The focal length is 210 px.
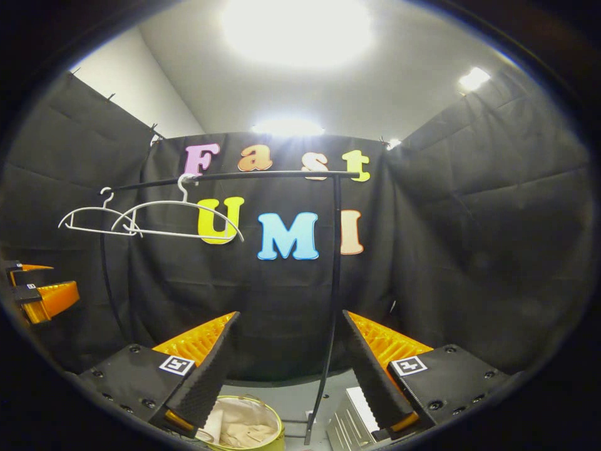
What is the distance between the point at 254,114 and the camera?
254.4cm

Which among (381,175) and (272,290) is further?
(381,175)

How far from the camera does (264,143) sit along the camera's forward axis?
1298 mm

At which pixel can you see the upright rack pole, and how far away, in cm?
[336, 267], 46.5 cm

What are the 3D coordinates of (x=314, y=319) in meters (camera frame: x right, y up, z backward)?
(0.083, -0.592, -1.011)

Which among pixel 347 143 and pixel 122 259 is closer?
pixel 122 259

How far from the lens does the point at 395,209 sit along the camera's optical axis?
1.141 metres

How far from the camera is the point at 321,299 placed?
1.037 metres

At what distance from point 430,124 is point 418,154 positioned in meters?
0.227

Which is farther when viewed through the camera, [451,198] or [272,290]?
[272,290]

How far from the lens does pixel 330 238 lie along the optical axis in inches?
44.48

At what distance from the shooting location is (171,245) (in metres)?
0.990

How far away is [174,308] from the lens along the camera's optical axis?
0.891 metres

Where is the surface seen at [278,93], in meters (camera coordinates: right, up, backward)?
(-0.267, 2.010, -2.137)

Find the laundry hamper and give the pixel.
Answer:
[241, 432]

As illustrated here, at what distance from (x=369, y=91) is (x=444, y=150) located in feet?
6.769

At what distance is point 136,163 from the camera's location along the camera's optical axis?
1.029 m

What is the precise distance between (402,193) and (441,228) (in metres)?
0.412

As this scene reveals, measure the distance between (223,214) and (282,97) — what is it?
2.209 m
